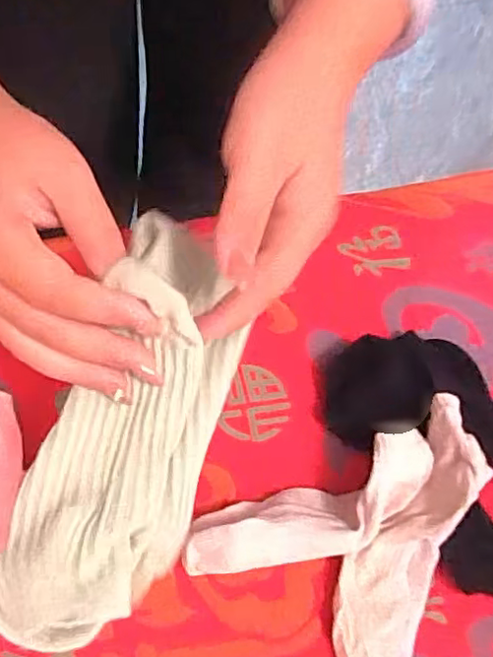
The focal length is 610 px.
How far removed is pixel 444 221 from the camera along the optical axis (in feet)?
1.626

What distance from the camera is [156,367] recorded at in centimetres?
26.4

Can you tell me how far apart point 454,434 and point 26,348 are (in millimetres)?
263

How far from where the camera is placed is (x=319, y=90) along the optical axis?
0.826 feet

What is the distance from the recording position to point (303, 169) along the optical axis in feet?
0.820

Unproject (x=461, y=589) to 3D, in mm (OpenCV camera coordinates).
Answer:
(134, 167, 406)

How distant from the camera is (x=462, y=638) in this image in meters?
0.403

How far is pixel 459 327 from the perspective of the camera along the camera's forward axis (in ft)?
1.520

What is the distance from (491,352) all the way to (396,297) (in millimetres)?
75

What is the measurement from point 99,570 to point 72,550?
0.047 ft

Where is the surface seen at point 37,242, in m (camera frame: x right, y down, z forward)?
(-0.080, -0.032, 0.226)

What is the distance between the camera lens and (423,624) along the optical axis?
15.98 inches

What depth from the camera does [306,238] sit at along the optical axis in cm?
26.1

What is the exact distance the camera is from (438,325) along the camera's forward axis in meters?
0.463

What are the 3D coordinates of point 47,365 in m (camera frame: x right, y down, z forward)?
(-0.086, 0.016, 0.254)
